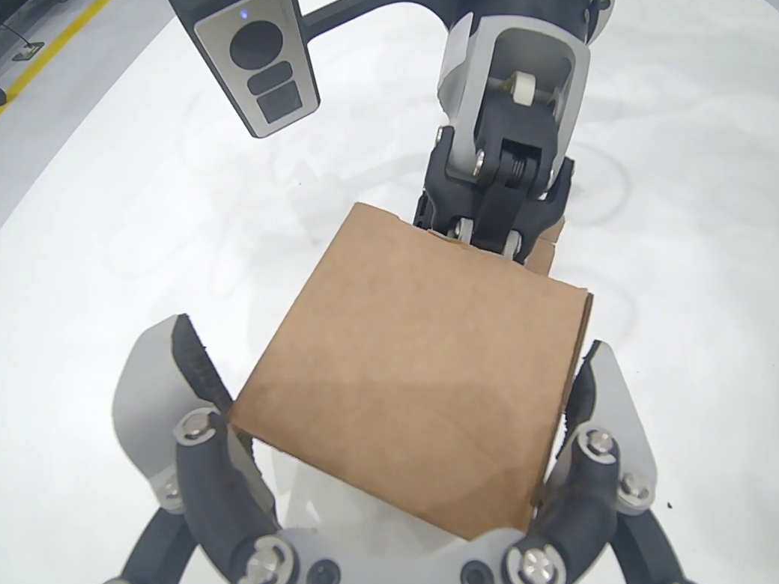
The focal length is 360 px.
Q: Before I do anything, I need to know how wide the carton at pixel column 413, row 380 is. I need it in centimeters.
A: 8.0 cm
